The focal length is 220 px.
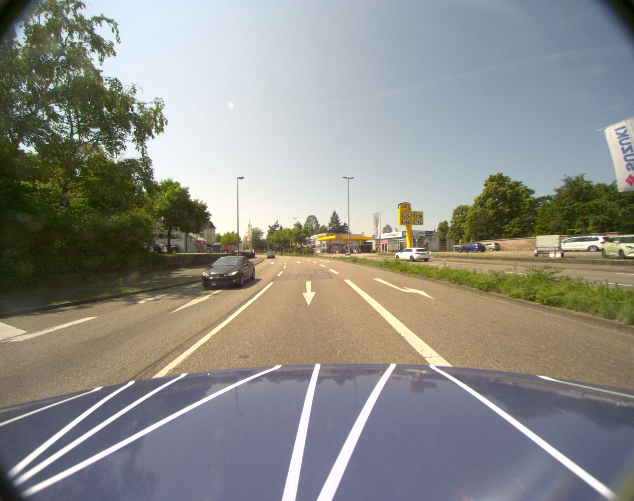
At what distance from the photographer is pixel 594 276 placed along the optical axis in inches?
414

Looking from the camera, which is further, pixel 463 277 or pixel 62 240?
pixel 62 240

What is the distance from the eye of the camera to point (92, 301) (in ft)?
25.7

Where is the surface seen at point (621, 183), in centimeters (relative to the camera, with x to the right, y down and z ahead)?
(1622, -370, 1191)

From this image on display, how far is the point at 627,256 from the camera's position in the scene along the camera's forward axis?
12.6 meters

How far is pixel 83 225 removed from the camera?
438 inches

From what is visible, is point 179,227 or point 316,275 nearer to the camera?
point 316,275

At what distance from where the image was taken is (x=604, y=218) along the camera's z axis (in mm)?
29028

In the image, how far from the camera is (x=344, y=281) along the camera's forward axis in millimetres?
11434

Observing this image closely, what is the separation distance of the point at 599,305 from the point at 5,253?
1806 centimetres

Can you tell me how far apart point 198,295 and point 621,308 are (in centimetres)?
1188

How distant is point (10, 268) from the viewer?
8.68m

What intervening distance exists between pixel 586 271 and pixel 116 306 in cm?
2149

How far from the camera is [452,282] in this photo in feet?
27.1

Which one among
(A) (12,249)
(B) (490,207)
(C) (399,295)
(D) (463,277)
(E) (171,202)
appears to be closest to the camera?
(C) (399,295)

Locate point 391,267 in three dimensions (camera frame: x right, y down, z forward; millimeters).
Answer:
(4762, 911, 14373)

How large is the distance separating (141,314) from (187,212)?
21016 mm

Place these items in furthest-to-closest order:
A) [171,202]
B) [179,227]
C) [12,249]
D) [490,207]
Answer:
[490,207] → [179,227] → [171,202] → [12,249]

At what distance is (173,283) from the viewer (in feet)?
38.7

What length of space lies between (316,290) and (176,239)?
41.9 metres

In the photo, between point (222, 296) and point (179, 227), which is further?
point (179, 227)

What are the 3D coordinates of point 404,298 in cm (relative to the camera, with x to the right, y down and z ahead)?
(283, 150, 734)

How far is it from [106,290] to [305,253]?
41.2 metres
